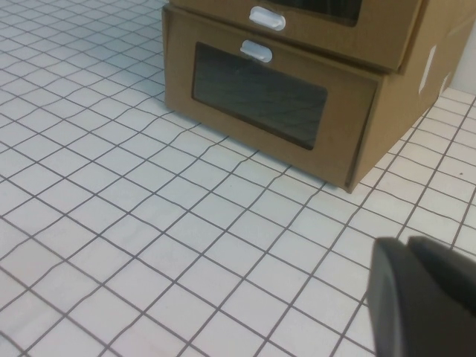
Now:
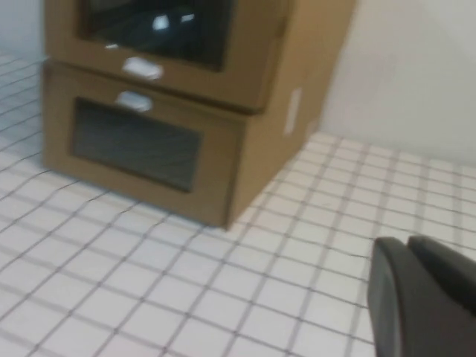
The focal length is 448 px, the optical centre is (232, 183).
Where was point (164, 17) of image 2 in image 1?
out of view
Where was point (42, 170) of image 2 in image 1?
[166, 111]
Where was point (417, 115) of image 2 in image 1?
out of view
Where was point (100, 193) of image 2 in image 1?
[221, 139]
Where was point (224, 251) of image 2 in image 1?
[347, 214]
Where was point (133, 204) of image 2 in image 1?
[253, 154]
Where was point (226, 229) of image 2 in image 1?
[349, 190]
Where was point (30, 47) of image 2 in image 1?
out of view
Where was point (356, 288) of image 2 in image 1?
out of view
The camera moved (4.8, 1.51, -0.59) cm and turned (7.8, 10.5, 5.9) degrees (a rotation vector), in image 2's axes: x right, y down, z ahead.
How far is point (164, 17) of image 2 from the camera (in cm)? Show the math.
Match in image 1: out of view, so can't triangulate
Depth by eye: about 46.3 cm
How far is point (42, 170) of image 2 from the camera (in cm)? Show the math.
Match in image 1: (166, 111)
Lens distortion: small
Without the rotation = (166, 111) rotated by (-7.8, -10.5, -5.9) degrees = (76, 182)
Parallax in x = 76 - 42 = 34 px
Pixels from centre = 76 - 232 = -156 px
Depth = (focal length * move right - pixels from centre * move ahead) / parallax = (448 * 4.8 - (-156) * (-0.59)) / 34 = (2150.4 - 92.04) / 34 = 2058.36 / 34 = 60.5 cm
